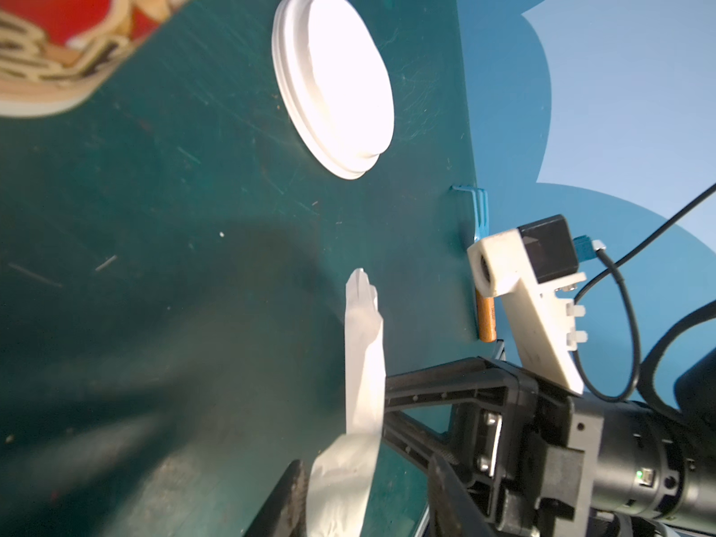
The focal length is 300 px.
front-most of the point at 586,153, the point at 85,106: point at 85,106
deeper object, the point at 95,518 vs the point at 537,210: point at 537,210
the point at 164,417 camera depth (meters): 0.100
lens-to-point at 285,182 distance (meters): 0.151
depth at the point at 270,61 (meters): 0.149
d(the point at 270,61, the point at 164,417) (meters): 0.148
